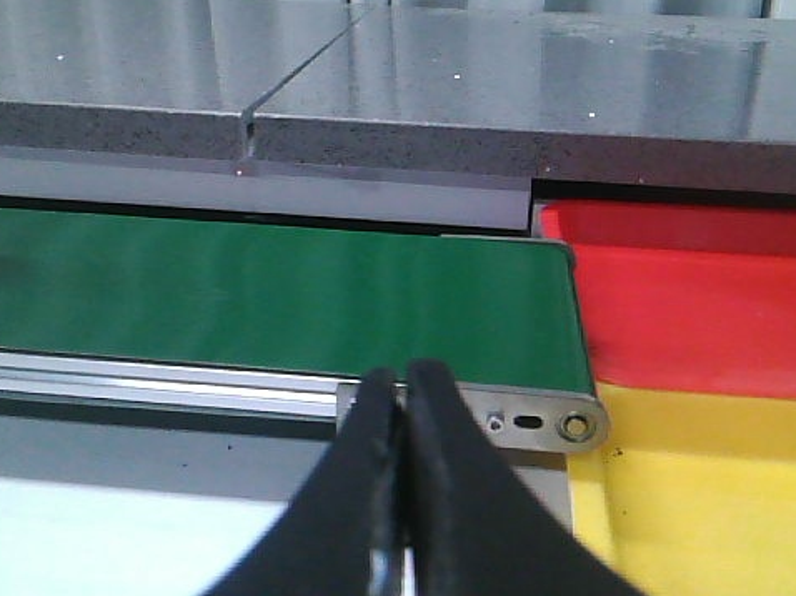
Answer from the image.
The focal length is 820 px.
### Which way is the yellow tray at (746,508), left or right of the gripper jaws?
right

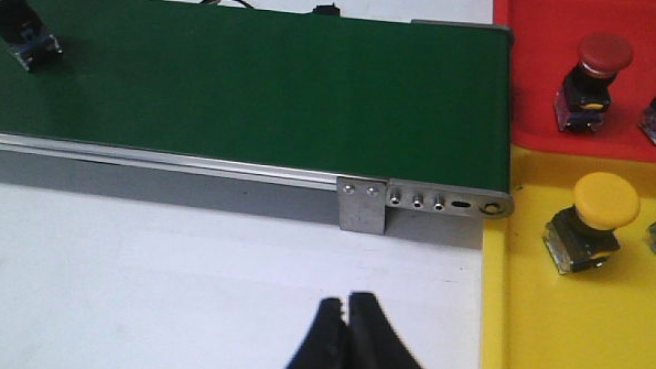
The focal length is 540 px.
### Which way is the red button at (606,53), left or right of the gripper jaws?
right

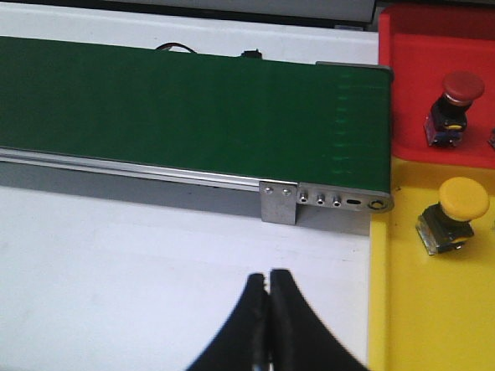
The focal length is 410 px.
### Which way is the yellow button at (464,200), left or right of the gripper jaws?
right

